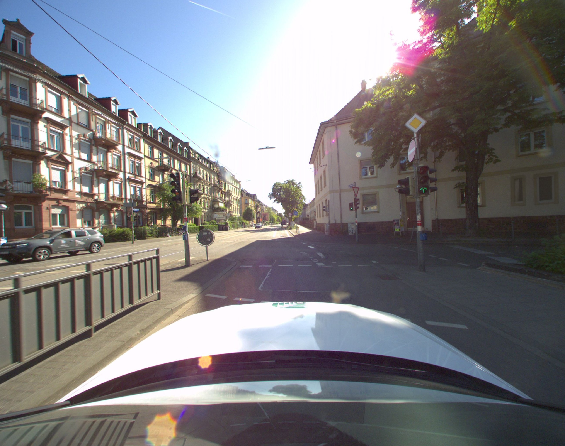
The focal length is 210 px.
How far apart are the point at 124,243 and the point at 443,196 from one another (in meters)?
30.1

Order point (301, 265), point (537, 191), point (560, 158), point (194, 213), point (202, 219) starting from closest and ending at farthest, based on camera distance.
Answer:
point (301, 265) < point (560, 158) < point (537, 191) < point (194, 213) < point (202, 219)

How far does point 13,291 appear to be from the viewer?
6.64 feet

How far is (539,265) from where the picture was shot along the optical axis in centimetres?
495

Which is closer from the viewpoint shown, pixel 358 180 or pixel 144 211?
pixel 358 180

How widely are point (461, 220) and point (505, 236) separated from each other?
11.9 ft

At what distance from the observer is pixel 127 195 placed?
2892 cm

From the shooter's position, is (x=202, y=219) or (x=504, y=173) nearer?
(x=504, y=173)

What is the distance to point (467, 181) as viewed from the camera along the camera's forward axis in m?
12.3

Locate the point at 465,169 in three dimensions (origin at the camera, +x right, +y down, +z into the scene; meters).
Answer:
(10.26, -2.94, 12.14)

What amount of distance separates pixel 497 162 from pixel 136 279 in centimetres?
2036

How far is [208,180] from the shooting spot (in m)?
57.6

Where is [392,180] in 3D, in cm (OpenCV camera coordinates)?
(881, -338, 1755)

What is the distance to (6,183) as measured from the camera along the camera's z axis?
56.4 feet

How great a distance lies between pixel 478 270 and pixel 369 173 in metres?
14.0

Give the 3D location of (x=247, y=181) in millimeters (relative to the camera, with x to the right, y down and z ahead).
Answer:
(-3875, -3933, 21010)

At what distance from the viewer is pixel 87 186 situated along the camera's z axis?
23.6 meters

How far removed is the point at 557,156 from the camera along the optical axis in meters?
12.6

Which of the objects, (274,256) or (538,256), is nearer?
(538,256)

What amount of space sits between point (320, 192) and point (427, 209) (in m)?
11.5

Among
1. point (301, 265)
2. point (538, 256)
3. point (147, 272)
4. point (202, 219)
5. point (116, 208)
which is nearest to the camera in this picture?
point (147, 272)

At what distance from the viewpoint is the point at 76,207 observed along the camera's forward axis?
72.6ft

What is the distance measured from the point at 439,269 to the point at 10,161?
3023cm
